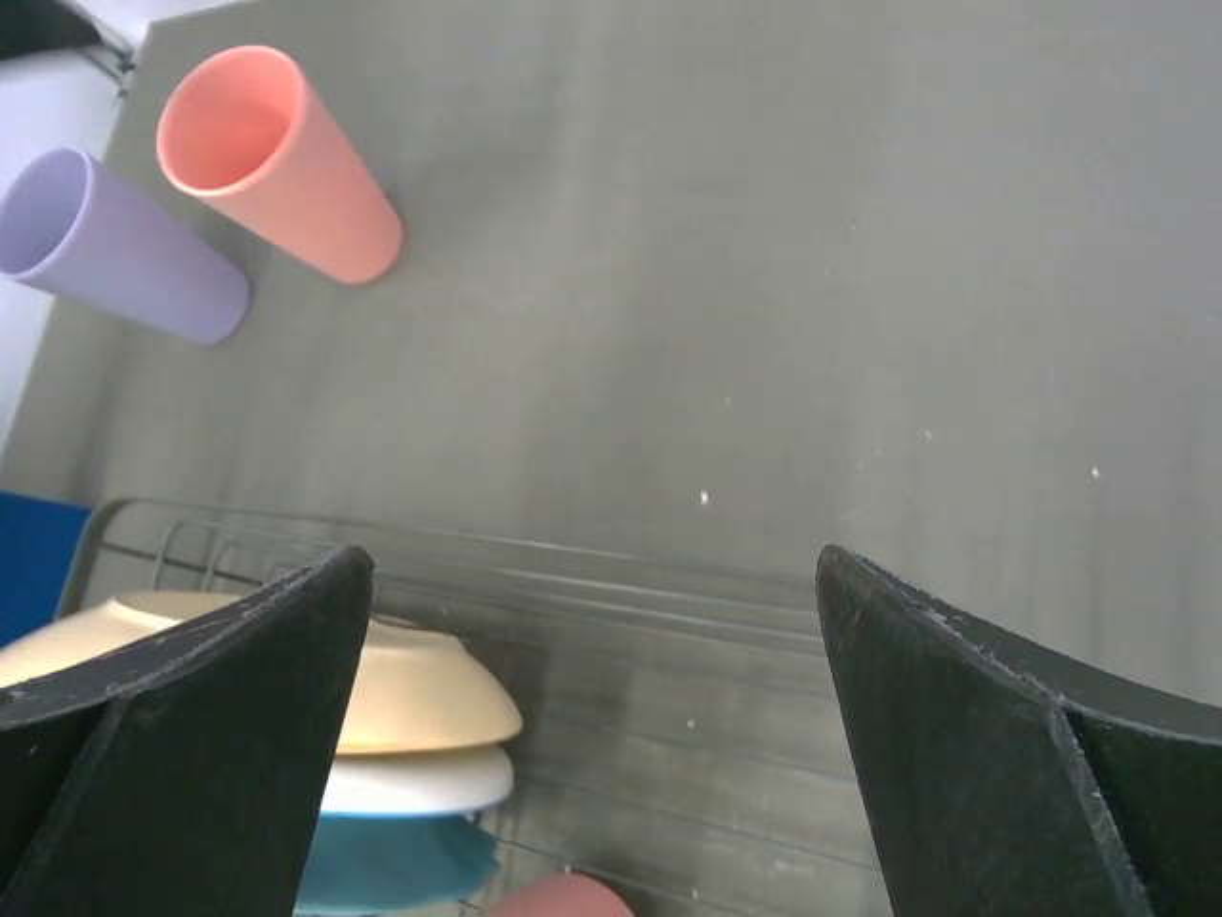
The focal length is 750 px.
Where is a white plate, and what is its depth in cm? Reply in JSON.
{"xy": [464, 782], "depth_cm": 25.3}
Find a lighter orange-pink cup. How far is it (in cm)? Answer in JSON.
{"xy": [252, 144], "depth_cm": 42.4}
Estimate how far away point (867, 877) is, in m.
0.303
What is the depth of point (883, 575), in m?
0.124
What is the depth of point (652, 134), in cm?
44.1
